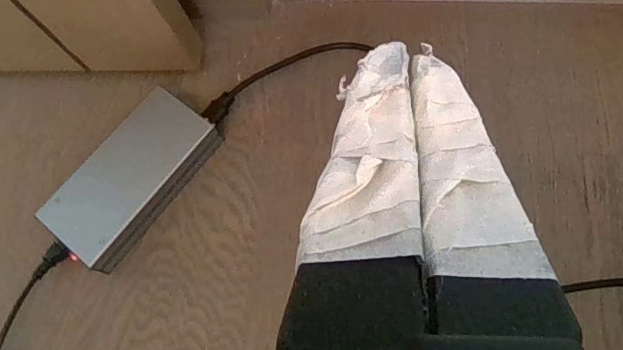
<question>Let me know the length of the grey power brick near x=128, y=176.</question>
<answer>It's 21.5 cm long.</answer>
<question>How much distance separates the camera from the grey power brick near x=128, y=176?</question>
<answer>Maybe 70.5 cm.</answer>
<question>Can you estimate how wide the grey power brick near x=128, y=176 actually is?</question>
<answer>11.4 cm wide.</answer>
